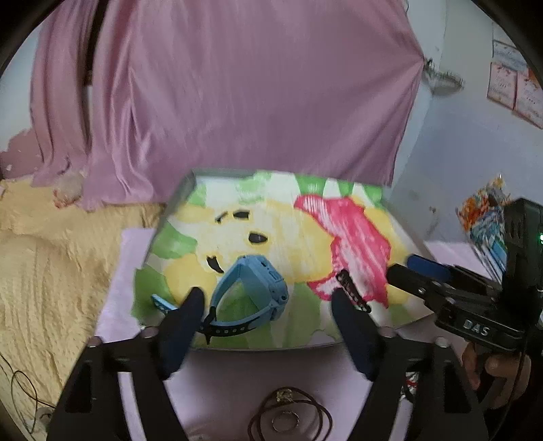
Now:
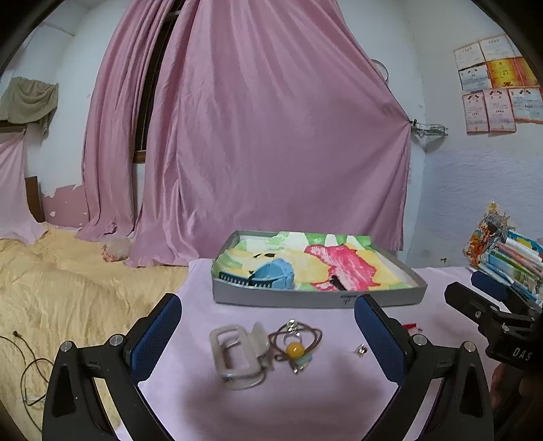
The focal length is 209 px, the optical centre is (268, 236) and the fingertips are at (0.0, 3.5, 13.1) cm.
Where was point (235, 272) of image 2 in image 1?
[185, 269]
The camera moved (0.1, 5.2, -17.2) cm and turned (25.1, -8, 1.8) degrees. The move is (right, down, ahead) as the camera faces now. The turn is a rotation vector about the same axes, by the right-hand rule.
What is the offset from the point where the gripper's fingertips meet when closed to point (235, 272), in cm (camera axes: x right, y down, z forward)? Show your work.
In image 1: (185, 269)
Lens distortion: small
With the camera's turn undone = (185, 269) rotated by (-25.1, 8, -1.8) degrees = (208, 376)
Parallax in y = 376 - 272 = 104 px
Pixels from centre = 376 - 236 = 140 px
Depth = (focal length * move down - pixels from centre * move ahead) / parallax = (209 * 5.2 - 140 * (-17.2)) / 104 = (1086.8 - (-2408)) / 104 = 3494.8 / 104 = 33.6 cm
Right of the camera ≈ -5.4 cm
Down from the camera ≈ 6.0 cm
From the fingertips = (right, down, depth) - fingertips = (-5.4, 6.0, 33.6) - (0.0, 3.5, 13.1) = (-5.4, 2.5, 20.5) cm
Between the fingers? no
